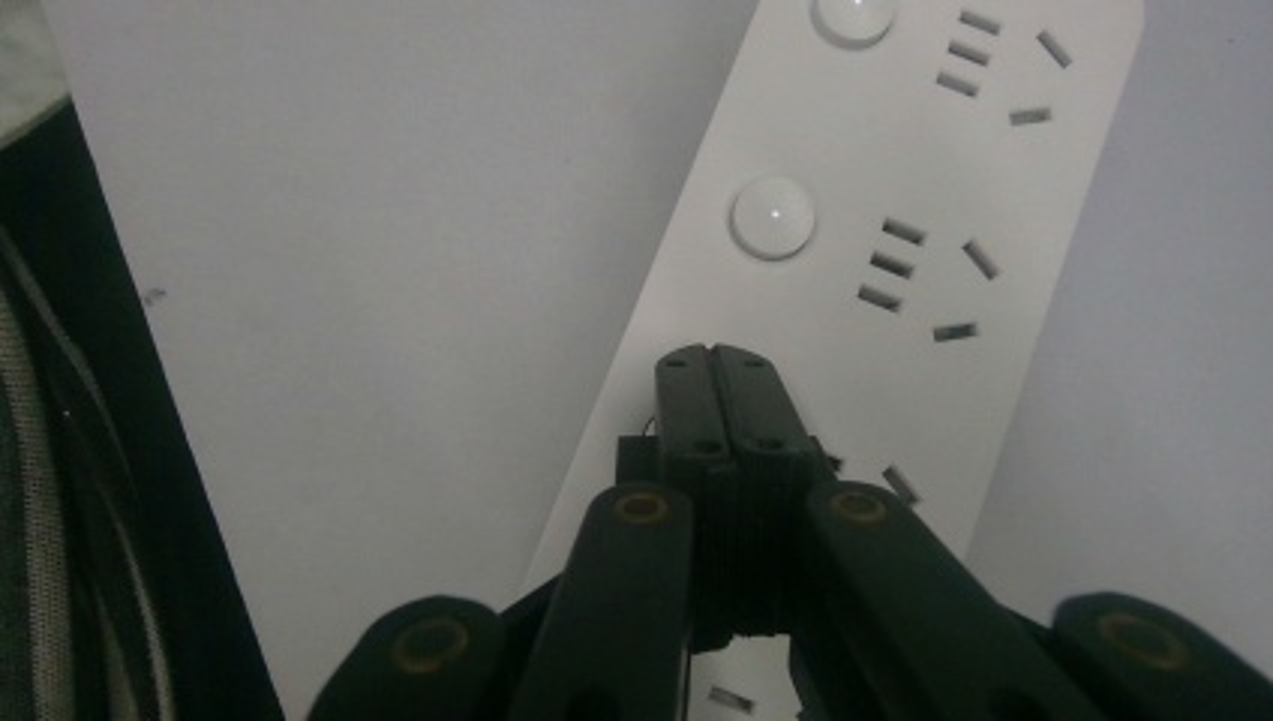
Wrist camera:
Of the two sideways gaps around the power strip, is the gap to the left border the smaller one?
No.
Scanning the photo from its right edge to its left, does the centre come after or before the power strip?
After.
